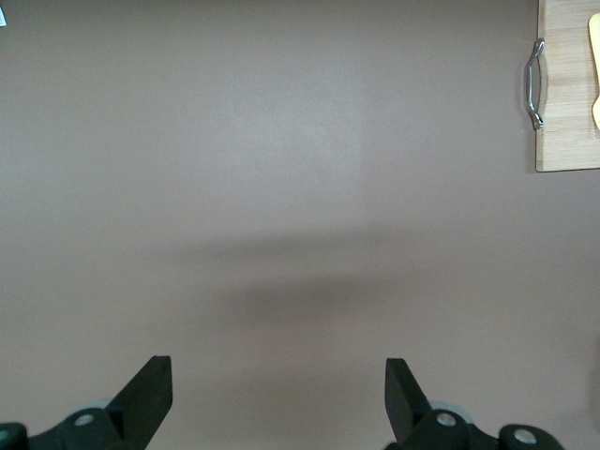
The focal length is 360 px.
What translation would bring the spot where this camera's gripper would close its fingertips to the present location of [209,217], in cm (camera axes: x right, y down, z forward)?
(-12.3, -7.8, 35.6)

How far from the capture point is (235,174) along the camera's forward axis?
0.51 m

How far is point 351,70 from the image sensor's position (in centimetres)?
49.6

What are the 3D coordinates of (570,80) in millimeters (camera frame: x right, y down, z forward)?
(370, -206, 498)

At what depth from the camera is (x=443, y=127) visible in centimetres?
50.8

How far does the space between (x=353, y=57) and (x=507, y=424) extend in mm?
606

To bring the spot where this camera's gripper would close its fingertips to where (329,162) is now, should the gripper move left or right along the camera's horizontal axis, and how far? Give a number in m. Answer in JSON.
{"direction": "right", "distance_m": 0.048}

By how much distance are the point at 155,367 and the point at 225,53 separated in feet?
1.51

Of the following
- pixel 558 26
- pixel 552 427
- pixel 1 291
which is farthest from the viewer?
pixel 552 427

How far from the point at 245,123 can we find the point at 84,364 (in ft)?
1.43

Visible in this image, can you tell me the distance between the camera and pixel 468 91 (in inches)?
19.77

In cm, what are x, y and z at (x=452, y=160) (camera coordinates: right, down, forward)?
(21.3, -9.7, 51.5)

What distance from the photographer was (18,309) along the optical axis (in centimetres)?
53.5

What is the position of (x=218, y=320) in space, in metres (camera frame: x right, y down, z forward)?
(-0.125, 0.136, 0.541)

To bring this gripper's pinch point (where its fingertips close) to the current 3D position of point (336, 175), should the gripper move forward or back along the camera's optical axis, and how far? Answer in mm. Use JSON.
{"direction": "forward", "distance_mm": 351}

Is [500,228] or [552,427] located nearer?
[500,228]

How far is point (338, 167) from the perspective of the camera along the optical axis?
0.51 m

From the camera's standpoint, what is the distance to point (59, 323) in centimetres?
53.9

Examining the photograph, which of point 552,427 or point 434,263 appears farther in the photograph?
point 552,427

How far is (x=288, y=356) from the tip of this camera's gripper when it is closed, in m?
0.41

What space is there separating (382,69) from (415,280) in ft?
1.00

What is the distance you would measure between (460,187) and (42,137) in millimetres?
593

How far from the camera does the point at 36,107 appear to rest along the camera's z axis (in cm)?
49.6

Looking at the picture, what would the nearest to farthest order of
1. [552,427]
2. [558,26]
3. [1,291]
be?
[558,26]
[1,291]
[552,427]

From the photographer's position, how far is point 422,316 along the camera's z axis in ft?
1.79

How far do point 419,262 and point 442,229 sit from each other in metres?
0.06

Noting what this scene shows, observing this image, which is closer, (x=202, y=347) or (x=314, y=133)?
(x=314, y=133)
